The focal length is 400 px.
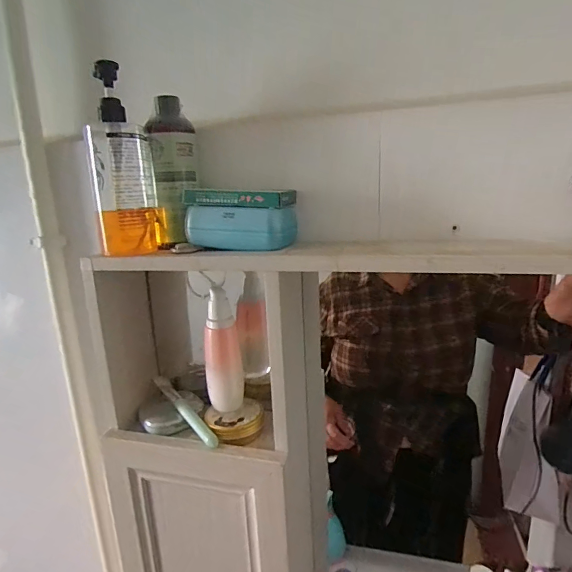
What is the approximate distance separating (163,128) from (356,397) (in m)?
0.723

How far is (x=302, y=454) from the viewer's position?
472 mm

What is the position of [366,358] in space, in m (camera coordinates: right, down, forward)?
(0.184, 0.167, 0.914)

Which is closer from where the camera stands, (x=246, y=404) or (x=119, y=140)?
(x=119, y=140)

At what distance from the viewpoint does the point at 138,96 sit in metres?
0.430

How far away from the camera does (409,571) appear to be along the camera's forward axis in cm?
99.7

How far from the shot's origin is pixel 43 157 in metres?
0.545

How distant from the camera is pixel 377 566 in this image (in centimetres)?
101.2

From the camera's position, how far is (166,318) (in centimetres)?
55.9

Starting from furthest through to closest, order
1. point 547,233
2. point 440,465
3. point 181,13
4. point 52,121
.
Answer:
point 440,465
point 52,121
point 181,13
point 547,233

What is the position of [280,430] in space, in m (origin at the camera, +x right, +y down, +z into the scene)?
(-0.005, 0.148, 0.408)

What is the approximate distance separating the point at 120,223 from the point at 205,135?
0.139 m

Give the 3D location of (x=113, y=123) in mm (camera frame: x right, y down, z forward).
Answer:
(-179, -169, 415)

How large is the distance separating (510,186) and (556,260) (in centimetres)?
12.8

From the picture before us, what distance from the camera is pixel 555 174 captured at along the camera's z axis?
380 mm

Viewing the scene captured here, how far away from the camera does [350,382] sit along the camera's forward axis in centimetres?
93.1

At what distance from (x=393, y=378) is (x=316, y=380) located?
421mm

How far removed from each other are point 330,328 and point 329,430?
0.762ft

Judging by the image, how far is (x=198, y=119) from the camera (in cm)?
45.0

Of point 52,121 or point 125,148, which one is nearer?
point 125,148

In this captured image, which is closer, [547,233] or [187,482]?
[547,233]

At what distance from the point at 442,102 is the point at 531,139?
3.69 inches

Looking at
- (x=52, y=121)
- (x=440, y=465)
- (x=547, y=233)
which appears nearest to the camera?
(x=547, y=233)
